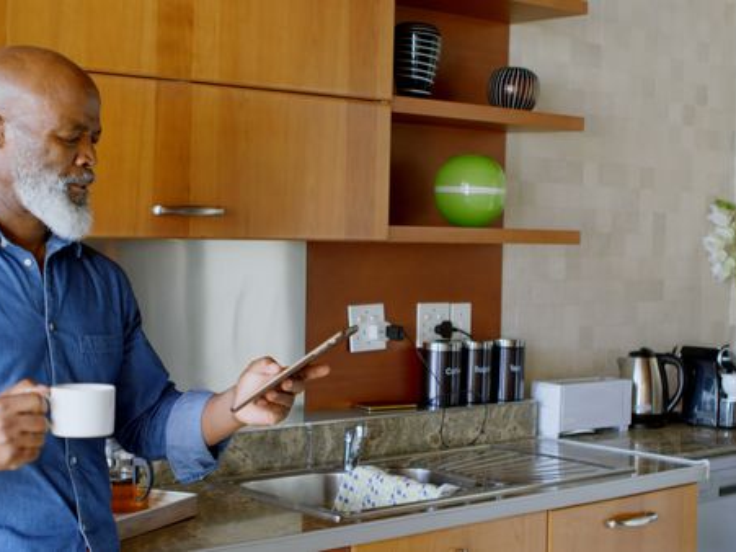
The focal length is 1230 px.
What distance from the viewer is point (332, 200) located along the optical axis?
2860 mm

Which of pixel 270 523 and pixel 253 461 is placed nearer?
pixel 270 523

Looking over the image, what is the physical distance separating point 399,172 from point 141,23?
3.86 ft

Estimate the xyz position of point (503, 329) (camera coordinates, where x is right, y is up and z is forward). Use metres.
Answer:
(0.42, -0.16, 3.80)

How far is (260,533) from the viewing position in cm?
238

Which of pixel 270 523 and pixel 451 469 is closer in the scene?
pixel 270 523

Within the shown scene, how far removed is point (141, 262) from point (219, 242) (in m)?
0.23

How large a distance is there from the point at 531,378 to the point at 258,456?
1.20m

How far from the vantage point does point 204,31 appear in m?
2.59

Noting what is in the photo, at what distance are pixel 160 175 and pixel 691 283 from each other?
8.30ft

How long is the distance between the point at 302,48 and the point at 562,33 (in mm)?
1420

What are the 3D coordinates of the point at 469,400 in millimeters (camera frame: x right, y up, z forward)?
(287, -355, 3511)

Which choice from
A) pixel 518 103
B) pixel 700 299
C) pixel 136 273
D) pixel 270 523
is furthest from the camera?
pixel 700 299

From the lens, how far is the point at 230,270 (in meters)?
3.10

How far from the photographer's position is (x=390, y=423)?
10.7 feet

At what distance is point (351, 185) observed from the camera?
2.90 m

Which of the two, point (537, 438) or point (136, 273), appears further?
point (537, 438)

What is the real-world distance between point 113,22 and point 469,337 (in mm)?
1620

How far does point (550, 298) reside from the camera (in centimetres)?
395

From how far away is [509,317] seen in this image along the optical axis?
12.5 feet

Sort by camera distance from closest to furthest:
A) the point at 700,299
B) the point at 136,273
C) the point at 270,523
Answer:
the point at 270,523 → the point at 136,273 → the point at 700,299

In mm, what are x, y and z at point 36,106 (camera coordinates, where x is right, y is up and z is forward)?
(-487, 249, 1792)

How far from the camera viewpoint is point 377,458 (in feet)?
10.5
